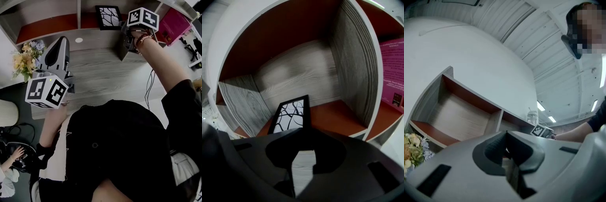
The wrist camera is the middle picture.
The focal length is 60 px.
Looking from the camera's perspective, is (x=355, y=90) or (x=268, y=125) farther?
(x=268, y=125)

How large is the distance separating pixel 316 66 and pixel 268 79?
0.527ft

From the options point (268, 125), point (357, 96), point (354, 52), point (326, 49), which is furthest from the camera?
point (268, 125)

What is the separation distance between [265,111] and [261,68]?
0.162 metres

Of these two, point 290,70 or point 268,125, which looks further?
point 268,125

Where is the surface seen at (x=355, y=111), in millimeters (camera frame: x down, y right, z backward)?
(25, 119, -107)

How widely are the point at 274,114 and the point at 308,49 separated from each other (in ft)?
0.865

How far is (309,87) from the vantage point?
0.571 ft

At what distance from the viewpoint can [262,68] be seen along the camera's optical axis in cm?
16.5

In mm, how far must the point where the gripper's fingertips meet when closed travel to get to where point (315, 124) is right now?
39

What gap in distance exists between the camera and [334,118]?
0.409 ft

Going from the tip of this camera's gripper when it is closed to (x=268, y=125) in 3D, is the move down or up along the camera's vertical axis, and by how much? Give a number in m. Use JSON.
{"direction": "down", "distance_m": 0.037}

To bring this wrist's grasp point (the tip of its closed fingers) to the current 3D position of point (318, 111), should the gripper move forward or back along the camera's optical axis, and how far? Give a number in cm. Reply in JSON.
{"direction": "forward", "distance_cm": 6.6}

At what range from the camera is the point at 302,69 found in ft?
0.505

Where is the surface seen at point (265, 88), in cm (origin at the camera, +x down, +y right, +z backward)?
(-4.4, -13.4, -19.6)

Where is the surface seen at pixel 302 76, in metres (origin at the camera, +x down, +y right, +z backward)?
(-0.071, -0.001, -0.162)

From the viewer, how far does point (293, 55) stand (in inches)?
5.43

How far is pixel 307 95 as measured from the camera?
0.182 metres

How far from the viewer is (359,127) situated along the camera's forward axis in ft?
0.260

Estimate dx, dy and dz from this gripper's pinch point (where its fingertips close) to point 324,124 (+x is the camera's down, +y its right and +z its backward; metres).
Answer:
(0.002, 0.049, -0.016)

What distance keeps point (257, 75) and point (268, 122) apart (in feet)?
0.599

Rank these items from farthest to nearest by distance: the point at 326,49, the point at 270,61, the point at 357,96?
the point at 270,61 → the point at 326,49 → the point at 357,96

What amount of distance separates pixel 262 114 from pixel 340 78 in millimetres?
290

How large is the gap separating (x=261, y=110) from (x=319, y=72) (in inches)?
9.54

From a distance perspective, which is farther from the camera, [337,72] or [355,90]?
[337,72]

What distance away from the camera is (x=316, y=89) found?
175 mm

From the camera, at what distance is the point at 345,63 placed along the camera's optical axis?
9.2 centimetres
